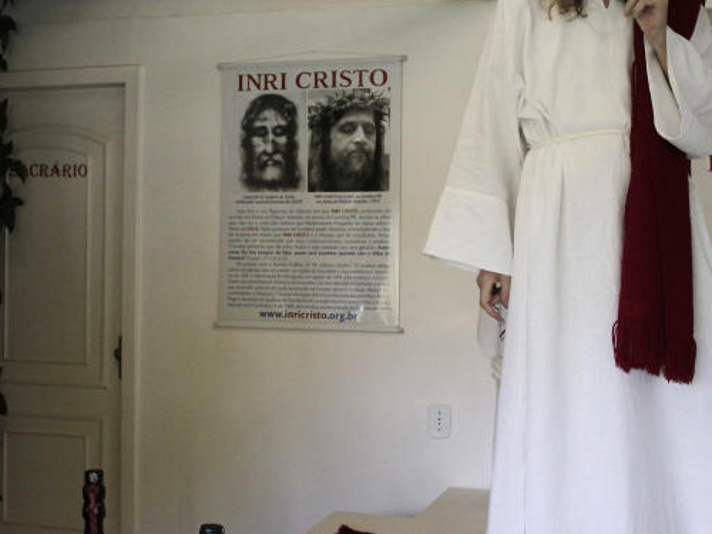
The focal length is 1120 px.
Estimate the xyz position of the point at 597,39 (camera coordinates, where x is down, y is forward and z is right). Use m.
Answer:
(-0.50, 2.49, 0.53)

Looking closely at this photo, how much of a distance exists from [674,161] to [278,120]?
2181mm

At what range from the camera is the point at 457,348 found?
4174 mm

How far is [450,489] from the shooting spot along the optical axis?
13.6 feet

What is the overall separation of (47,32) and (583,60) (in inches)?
113

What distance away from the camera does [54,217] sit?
4.72 metres

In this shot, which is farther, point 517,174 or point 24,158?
point 24,158

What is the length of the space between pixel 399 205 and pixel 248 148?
65cm

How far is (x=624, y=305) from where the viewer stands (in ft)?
7.75

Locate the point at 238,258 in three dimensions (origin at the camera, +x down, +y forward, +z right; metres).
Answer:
(-0.03, 4.40, -0.47)

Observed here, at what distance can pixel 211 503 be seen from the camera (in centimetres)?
444

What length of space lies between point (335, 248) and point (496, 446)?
1883mm

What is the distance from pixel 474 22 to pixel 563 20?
5.52 feet

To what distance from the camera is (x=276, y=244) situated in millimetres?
4363

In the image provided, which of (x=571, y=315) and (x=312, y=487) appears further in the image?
(x=312, y=487)

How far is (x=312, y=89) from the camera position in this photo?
4.33 m

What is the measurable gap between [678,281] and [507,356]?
39 cm

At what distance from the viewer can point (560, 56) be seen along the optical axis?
251 cm

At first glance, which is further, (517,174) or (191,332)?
(191,332)

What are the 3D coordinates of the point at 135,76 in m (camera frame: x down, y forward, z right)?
(-0.78, 4.52, -0.90)

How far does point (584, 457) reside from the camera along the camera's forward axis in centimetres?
238
